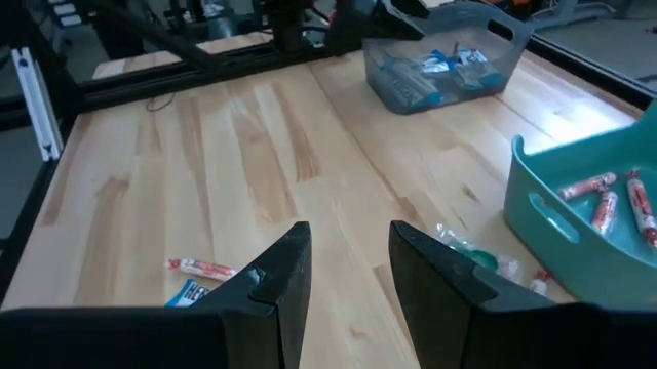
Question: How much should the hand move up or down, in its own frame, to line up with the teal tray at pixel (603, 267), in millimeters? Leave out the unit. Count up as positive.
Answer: -72

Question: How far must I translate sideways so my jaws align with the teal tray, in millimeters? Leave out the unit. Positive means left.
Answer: -169

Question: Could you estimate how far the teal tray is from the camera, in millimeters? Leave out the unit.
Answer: 216

